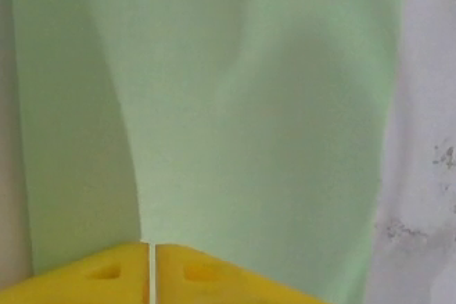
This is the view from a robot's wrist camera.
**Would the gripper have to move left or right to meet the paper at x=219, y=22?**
Right, that's it.

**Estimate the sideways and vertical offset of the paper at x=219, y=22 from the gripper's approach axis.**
Go 1.1 cm to the right and 3.9 cm up.

